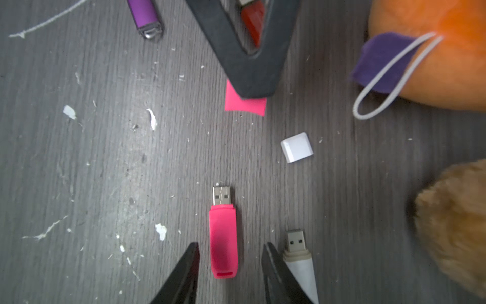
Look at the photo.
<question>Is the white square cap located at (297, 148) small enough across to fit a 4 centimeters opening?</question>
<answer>yes</answer>
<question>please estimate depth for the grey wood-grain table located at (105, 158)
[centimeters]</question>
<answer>approx. 12.3 centimeters</answer>
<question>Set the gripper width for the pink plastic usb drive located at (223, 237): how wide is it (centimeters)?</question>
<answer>approx. 1.8 centimeters</answer>
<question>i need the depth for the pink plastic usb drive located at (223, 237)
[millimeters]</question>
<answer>approx. 110 millimeters</answer>
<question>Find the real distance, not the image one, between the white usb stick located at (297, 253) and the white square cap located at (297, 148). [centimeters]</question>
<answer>approx. 6.6 centimeters</answer>
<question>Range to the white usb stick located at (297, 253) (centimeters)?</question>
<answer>approx. 11.5 centimeters</answer>
